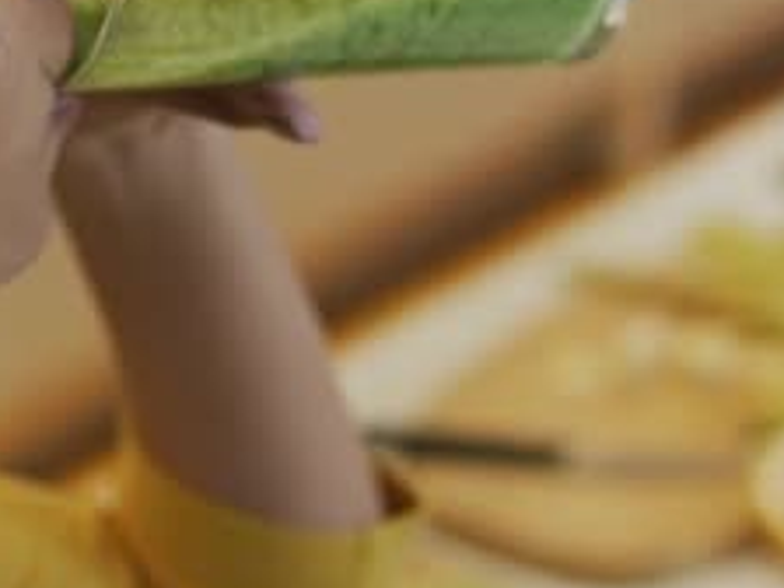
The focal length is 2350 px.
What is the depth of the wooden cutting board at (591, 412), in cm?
134.1
